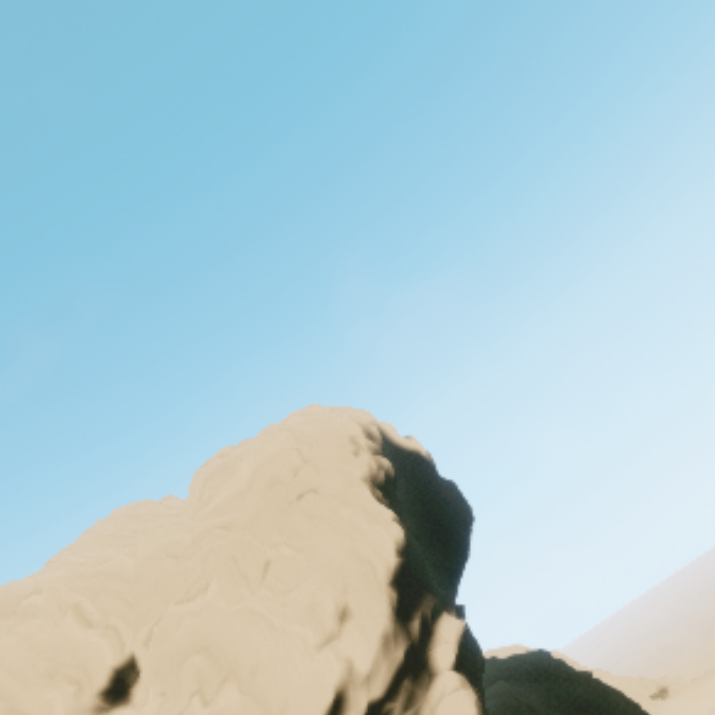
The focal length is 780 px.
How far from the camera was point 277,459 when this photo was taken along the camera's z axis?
33972mm

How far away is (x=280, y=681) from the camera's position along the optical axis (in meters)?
26.8

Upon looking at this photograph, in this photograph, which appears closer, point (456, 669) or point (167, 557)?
point (456, 669)

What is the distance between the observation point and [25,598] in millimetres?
34936

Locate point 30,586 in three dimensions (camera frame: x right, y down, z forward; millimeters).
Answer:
(-15878, 11414, 37687)

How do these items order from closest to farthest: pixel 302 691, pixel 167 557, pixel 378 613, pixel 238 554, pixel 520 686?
pixel 302 691 < pixel 378 613 < pixel 238 554 < pixel 167 557 < pixel 520 686

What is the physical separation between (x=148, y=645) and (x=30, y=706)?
17.3 ft

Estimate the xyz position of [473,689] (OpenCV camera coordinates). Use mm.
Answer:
(4432, 12903, 29256)

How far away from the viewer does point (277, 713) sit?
26409mm

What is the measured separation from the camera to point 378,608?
28569 millimetres

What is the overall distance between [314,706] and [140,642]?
9246 mm

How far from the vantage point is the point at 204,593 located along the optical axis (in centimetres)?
3073

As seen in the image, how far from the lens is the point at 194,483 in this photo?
133 feet

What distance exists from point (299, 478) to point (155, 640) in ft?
28.1

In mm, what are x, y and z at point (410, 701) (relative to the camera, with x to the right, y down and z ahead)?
(1911, 12778, 27963)

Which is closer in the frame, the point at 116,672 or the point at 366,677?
the point at 366,677

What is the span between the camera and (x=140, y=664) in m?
32.0

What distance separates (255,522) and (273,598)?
416cm

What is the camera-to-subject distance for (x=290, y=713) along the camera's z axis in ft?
86.6

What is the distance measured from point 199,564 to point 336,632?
711 centimetres

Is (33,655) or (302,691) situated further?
(33,655)

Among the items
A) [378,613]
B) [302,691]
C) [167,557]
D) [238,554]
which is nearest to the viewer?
[302,691]

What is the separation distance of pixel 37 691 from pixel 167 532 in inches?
328
